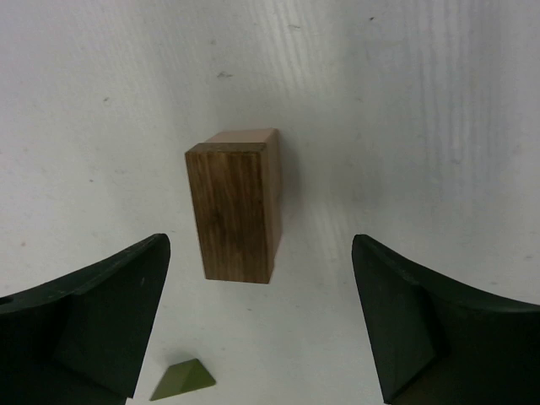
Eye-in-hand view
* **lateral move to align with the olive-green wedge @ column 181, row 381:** left 0.05 m
